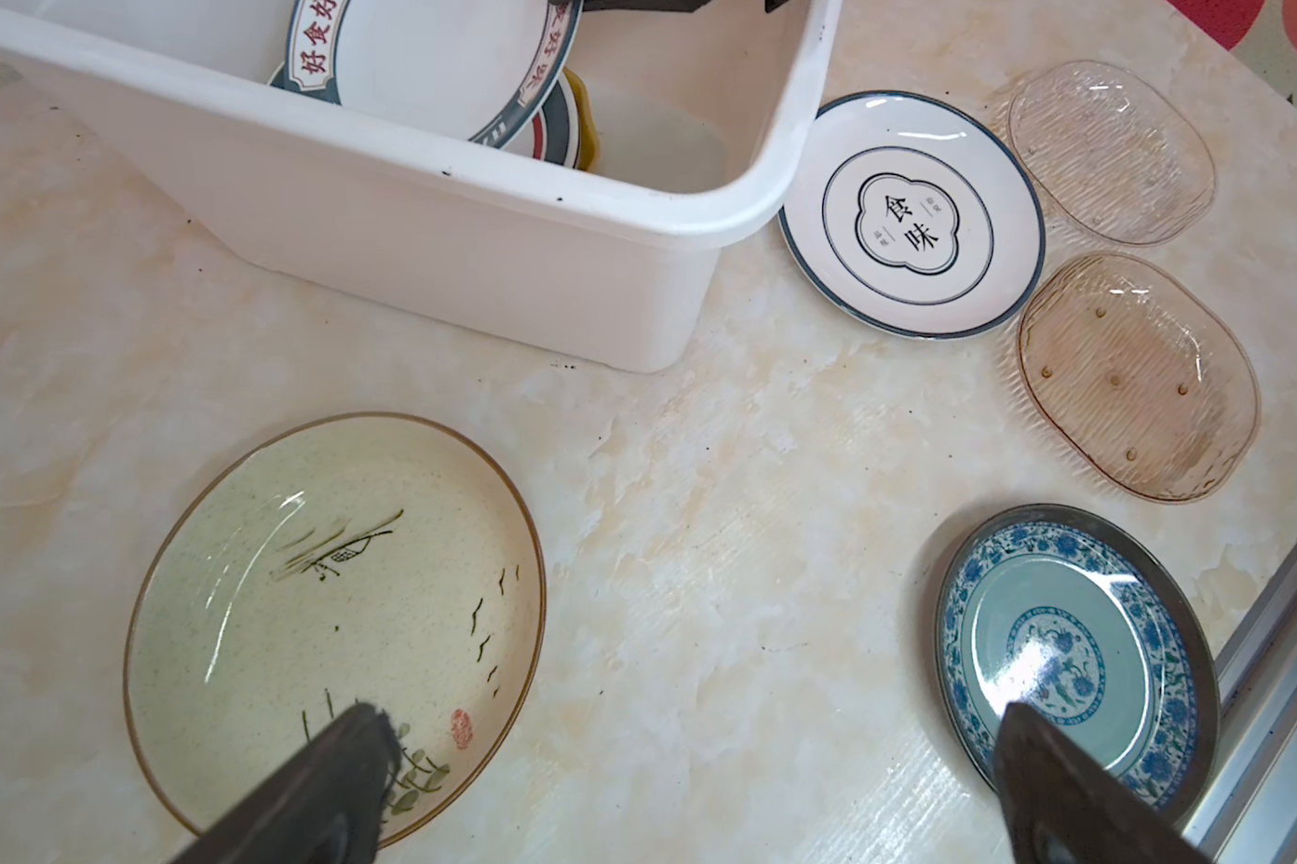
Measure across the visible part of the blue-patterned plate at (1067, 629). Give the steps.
True span ≈ 14.7 cm
Edge pixels: (937, 626), (1214, 679)
Span in the image = √((1214 - 937)² + (679 - 626)²) = 282 px
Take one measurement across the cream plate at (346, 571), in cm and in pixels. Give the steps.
True span ≈ 17.6 cm
Edge pixels: (134, 611), (541, 640)
Span in the image = √((541 - 134)² + (640 - 611)²) = 408 px
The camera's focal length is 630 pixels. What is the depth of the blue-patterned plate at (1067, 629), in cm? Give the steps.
Distance = focal length × true span / span in the image = 630 × 14.7 / 282 = 32.8 cm
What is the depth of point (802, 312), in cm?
39.5
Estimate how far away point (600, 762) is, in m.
0.299
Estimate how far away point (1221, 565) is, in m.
0.364
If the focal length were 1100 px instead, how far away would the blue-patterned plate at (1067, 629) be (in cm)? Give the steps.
Distance = focal length × true span / span in the image = 1100 × 14.7 / 282 = 57.3 cm
